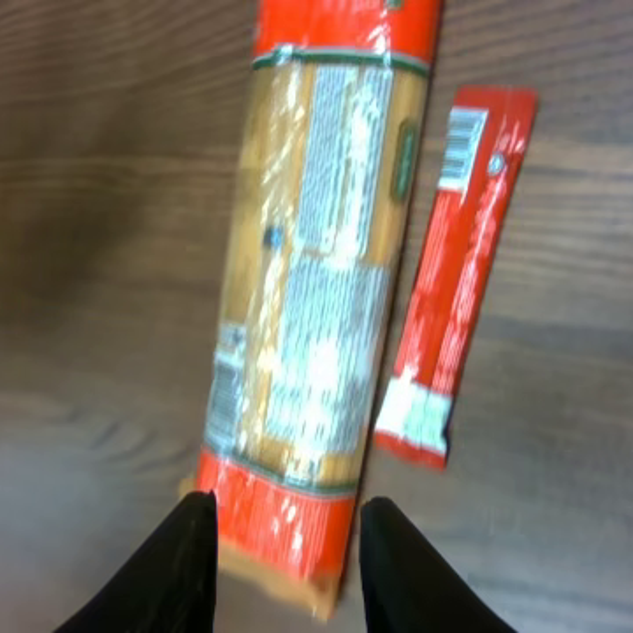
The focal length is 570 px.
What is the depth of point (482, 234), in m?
0.226
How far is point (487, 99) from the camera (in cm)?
22.6
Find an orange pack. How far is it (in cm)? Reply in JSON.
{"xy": [343, 50], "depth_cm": 22.7}
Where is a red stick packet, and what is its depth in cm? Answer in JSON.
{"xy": [493, 111], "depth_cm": 22.3}
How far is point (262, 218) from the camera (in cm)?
25.1
